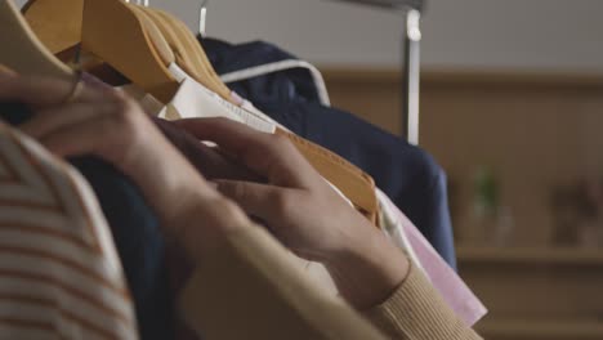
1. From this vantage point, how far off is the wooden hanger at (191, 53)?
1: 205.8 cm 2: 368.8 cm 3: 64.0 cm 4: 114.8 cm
4
